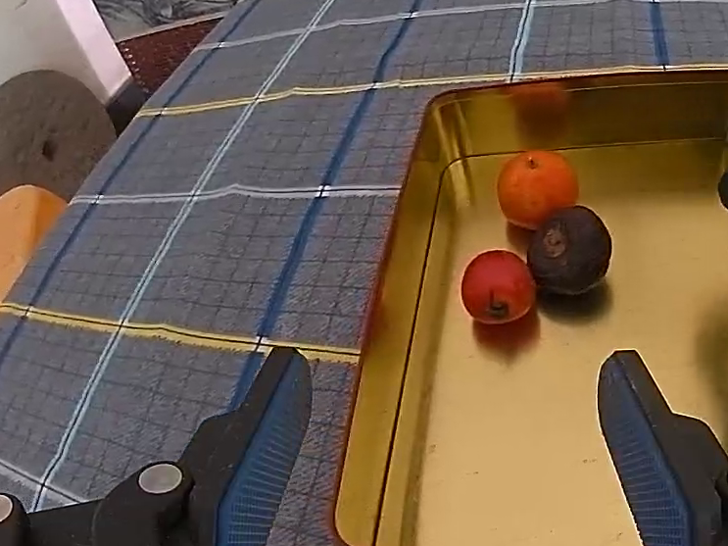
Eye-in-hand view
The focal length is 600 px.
Please say whether the dark purple fruit at pixel column 571, row 244 is too wide for gripper fingers that open to 0.026 m. -> yes
I'm curious, is the round red tomato-like fruit at pixel column 495, row 284 narrower than 0.02 m? -> no
Camera directions only: what left/right, up/down and forward/back move takes the dark purple fruit at pixel column 571, row 244 to the round red tomato-like fruit at pixel column 495, row 284? Use meters. -> left 0.034 m; down 0.016 m; back 0.008 m
